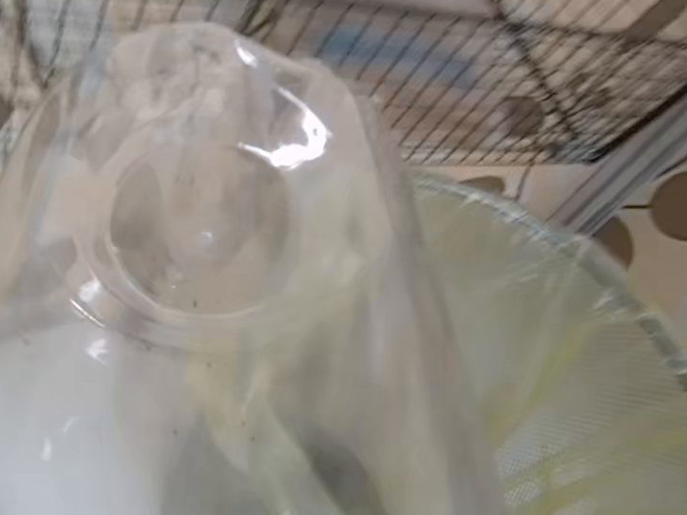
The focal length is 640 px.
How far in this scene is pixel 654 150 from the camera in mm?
823

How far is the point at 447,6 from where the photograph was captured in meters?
0.53

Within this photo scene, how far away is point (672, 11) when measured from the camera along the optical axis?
2.205ft

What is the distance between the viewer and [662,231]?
2.785 ft
